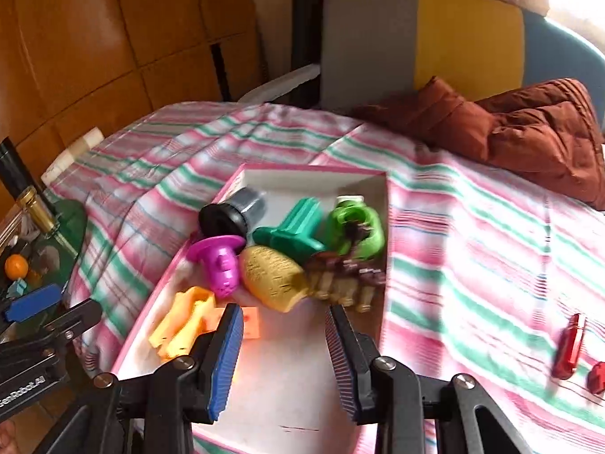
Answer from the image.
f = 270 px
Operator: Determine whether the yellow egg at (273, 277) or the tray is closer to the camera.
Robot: the tray
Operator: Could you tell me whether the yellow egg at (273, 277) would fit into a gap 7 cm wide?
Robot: yep
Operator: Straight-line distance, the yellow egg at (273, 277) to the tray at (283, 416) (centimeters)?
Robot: 11 cm
